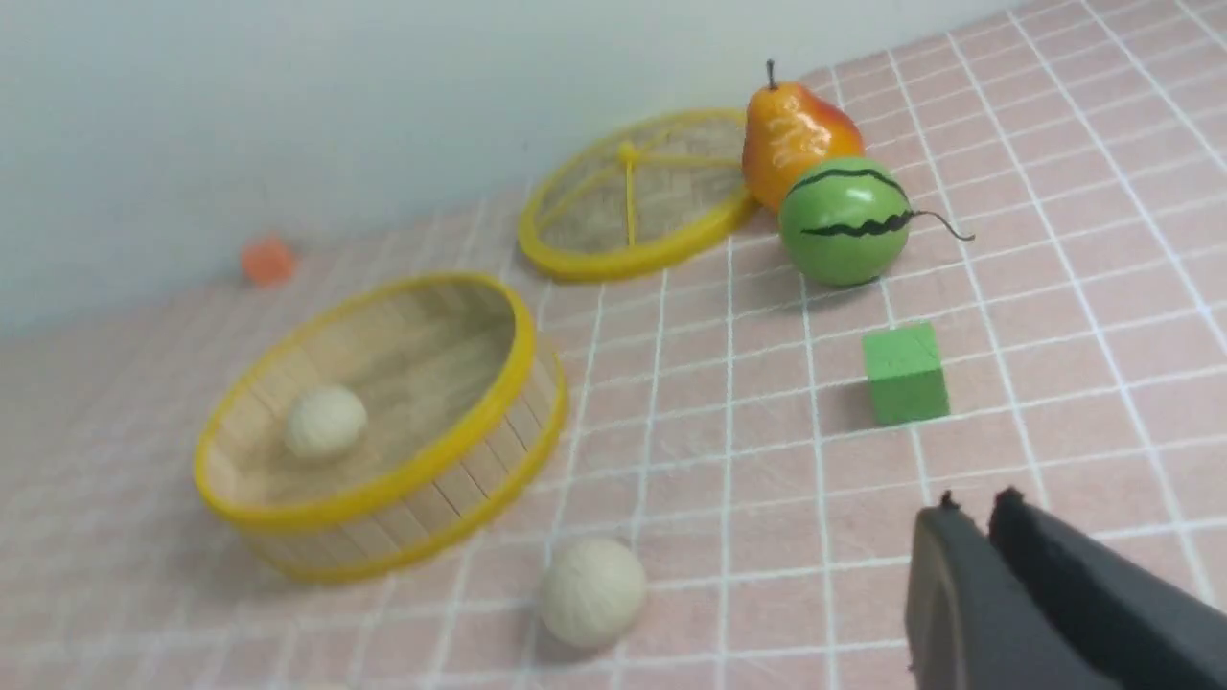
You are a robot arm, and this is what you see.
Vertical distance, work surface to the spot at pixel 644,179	2.8 cm.
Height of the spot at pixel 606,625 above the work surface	2.0 cm.
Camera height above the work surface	34.8 cm.
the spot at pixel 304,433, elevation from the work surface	5.6 cm.
